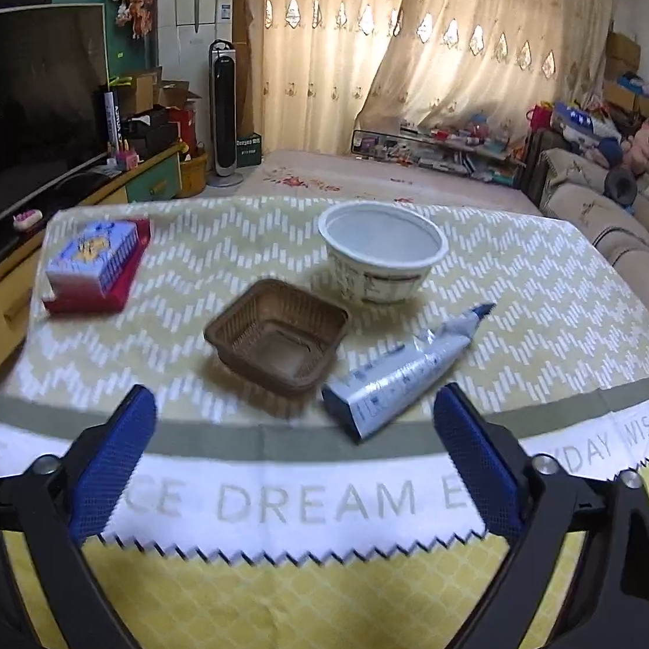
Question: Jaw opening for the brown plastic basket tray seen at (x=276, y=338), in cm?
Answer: 7.0 cm

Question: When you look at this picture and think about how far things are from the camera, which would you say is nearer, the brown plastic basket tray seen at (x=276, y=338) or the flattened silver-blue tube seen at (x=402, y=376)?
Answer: The flattened silver-blue tube

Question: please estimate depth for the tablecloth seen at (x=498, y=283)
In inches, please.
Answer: 11.4 in

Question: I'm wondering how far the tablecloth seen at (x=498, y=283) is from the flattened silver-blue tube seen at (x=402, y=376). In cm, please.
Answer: 17.6 cm

